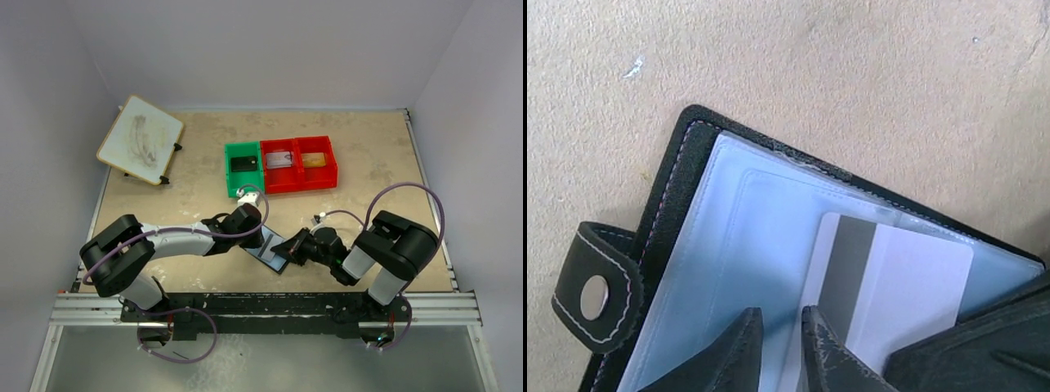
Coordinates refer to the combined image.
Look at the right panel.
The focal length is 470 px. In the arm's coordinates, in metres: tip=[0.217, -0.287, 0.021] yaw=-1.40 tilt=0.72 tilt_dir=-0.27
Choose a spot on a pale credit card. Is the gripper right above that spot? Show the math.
Pale credit card: pixel (889, 282)
Spot straight below the gripper: (776, 312)
Error right in the picture ≈ 0.037 m
Error up in the picture ≈ 0.008 m
Picture right, in the arm's axes = (cos(yaw), sin(yaw)) = (cos(-1.40), sin(-1.40)) = (0.170, -0.985)
Picture up, in the arm's axes = (-sin(yaw), cos(yaw)) = (0.985, 0.170)
Move = error right × picture right + error up × picture up = 0.037 × (0.170, -0.985) + 0.008 × (0.985, 0.170) = (0.014, -0.035) m
Goal = tip + move = (0.217, -0.287) + (0.014, -0.035) = (0.231, -0.322) m
Distance to move = √(0.014² + (-0.035)²) = 0.038 m
Lined up (within 0.02 m)? 0.038 ≥ 0.02, so no
